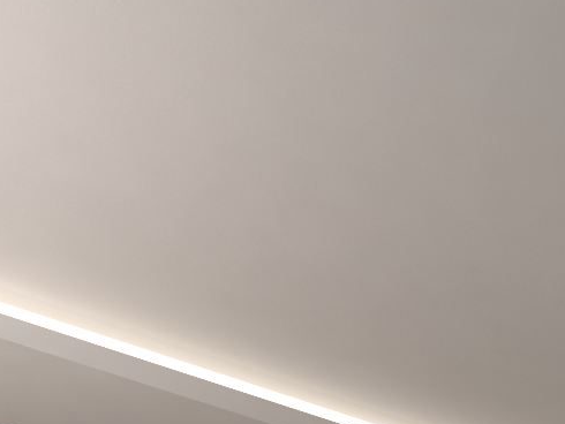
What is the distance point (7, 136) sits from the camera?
3132 millimetres

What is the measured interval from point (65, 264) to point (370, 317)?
3.29 ft

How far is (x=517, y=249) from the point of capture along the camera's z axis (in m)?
3.03

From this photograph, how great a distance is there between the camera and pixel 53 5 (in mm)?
2754

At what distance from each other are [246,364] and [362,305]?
22.8 inches

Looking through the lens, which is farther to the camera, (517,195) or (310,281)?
(310,281)

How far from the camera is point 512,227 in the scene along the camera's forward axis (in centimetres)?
297

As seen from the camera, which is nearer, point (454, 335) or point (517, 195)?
point (517, 195)

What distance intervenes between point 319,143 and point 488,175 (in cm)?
48

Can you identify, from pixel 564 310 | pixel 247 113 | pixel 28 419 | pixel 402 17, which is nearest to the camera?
pixel 402 17

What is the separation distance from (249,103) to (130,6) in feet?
1.28

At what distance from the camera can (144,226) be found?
10.8 ft

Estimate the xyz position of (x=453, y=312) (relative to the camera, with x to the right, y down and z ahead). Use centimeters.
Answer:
(56, 33, 330)

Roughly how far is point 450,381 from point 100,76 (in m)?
1.60

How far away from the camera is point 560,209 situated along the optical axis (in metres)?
2.88

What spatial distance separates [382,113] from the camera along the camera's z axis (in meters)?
2.77

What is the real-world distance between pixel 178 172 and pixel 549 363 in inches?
55.0

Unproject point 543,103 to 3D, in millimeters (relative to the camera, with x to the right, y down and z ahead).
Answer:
(684, -291, 2624)

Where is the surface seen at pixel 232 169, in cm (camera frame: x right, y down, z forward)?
(-14, -12, 304)

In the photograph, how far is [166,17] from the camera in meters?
2.70

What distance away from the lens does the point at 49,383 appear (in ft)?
12.1

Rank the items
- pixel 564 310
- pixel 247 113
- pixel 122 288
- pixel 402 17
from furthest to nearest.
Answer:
pixel 122 288 → pixel 564 310 → pixel 247 113 → pixel 402 17

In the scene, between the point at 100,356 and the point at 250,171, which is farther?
the point at 100,356
